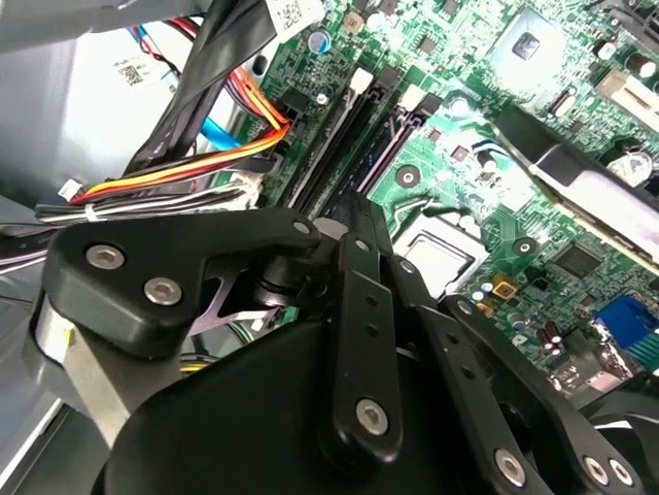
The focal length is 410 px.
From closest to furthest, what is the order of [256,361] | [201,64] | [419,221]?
[256,361] → [201,64] → [419,221]

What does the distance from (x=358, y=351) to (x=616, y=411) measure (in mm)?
190

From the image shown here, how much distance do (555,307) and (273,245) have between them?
0.200 meters

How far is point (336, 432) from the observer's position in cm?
5.9

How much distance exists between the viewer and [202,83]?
0.383ft

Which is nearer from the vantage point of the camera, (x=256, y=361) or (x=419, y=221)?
(x=256, y=361)

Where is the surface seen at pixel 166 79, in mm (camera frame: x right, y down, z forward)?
(-57, -58, 142)

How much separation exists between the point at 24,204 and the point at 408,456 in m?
0.269

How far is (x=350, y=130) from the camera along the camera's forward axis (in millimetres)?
178

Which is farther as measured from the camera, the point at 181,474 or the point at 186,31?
the point at 186,31

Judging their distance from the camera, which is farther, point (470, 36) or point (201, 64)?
point (470, 36)

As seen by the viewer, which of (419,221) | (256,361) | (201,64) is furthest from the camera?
(419,221)

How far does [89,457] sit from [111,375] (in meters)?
0.234

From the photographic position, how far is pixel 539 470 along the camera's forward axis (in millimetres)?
86

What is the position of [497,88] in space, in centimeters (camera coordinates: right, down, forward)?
(7.2, -6.7, 17.2)

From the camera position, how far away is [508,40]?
16.2 centimetres

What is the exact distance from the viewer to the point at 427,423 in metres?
0.076

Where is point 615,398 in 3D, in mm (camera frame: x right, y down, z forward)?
(138, 74, 194)

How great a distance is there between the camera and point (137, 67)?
13.8cm

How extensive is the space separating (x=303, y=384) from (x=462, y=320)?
6.1 cm

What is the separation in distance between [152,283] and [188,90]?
0.235 feet

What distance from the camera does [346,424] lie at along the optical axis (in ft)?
0.197

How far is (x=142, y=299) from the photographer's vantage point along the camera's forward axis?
68mm
